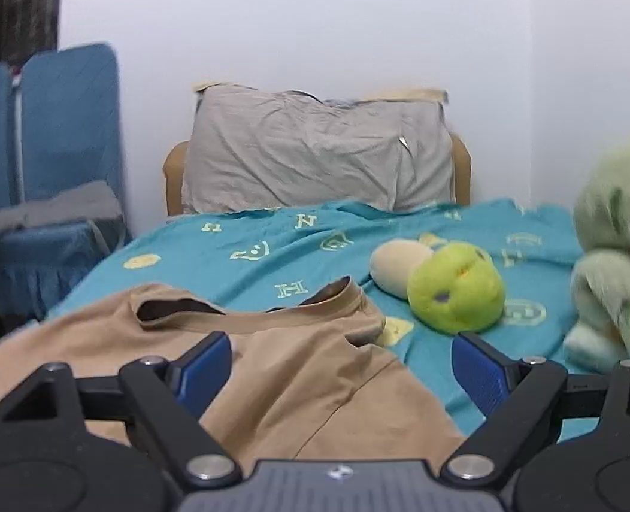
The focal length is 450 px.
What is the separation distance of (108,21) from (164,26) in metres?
0.208

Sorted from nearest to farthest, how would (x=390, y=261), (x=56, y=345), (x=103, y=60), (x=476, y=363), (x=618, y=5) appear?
(x=476, y=363) < (x=56, y=345) < (x=390, y=261) < (x=618, y=5) < (x=103, y=60)

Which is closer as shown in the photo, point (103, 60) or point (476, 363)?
point (476, 363)

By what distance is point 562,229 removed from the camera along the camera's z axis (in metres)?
0.874

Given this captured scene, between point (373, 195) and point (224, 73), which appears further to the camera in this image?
point (224, 73)

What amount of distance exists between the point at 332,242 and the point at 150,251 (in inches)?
13.30

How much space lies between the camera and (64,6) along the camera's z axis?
1.132 m

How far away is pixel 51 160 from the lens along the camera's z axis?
1.210 metres

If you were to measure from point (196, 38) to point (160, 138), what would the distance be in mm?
319

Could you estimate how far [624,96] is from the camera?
2.542ft

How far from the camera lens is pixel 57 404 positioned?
7.5cm

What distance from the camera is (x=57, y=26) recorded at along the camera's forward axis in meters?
1.158

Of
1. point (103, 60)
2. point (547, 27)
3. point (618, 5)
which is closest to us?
point (618, 5)

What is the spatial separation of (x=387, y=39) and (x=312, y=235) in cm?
70.6

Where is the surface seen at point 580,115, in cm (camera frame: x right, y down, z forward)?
(69.5, -36.5, 97.5)

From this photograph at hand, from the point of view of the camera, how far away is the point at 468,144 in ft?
4.061

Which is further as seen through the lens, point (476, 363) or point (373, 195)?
point (373, 195)

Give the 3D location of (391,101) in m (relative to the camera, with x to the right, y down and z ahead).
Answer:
(0.201, -0.408, 1.113)

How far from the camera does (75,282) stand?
964 mm

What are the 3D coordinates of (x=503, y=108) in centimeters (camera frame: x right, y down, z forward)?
(57.0, -44.7, 121.0)

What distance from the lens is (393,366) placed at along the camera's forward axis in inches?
15.40

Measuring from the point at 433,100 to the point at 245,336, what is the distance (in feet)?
3.032

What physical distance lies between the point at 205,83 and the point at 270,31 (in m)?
0.254
